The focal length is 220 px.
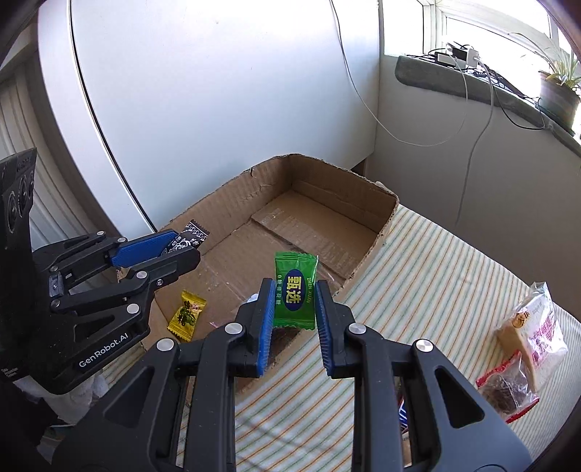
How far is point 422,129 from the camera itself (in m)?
0.47

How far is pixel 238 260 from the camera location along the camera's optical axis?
24.8 centimetres

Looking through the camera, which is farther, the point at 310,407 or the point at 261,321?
the point at 310,407

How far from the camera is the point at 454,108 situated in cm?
37.0

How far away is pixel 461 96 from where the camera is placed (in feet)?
1.11

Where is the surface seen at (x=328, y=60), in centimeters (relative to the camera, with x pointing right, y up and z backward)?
(6.9, 32.1, -33.2)

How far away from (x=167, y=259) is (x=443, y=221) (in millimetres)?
694

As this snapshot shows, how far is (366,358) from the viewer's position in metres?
0.06

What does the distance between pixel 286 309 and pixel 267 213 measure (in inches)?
7.46

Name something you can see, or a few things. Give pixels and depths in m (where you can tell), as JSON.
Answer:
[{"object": "striped tablecloth", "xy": [435, 291], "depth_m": 0.198}, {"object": "green candy", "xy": [293, 291], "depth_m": 0.120}, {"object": "bread pack", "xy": [533, 327]}, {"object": "dark snack pack", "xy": [504, 392]}]

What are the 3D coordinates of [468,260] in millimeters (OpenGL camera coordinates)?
(222, -39, -214)

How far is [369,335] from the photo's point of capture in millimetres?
72

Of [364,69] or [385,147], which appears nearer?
[364,69]

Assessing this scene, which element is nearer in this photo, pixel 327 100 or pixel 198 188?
pixel 198 188

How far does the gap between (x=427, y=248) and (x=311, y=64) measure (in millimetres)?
348

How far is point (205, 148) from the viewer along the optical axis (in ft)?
0.89

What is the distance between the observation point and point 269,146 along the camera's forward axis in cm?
35.2

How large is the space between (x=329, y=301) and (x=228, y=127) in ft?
0.90
